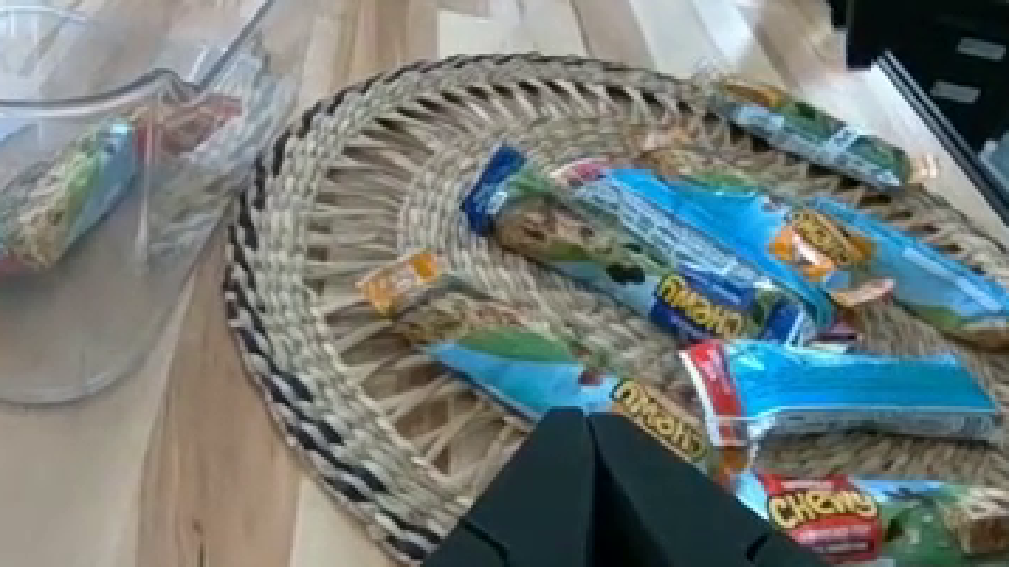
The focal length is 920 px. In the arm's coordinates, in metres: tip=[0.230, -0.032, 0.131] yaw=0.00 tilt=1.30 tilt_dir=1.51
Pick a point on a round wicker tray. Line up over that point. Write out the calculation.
Round wicker tray: pixel (401, 435)
Going straight down, the gripper lands: below the picture
Gap right in the picture ~ -0.019 m
Gap up in the picture ~ 0.113 m
Picture right, in the arm's axes = (cos(yaw), sin(yaw)) = (cos(0.00), sin(0.00)) = (1.000, 0.000)
Picture up, in the arm's axes = (-sin(yaw), cos(yaw)) = (0.000, 1.000)
Move = gap right * picture right + gap up * picture up = -0.019 * (1.000, 0.000) + 0.113 * (0.000, 1.000) = (-0.019, 0.113) m
New position = tip + move = (0.230, -0.032) + (-0.019, 0.113) = (0.211, 0.081) m
Length of the move = sqrt((-0.019)**2 + 0.113**2) = 0.115 m
Lined up to begin with (within 0.02 m)? 0.115 >= 0.02, so no
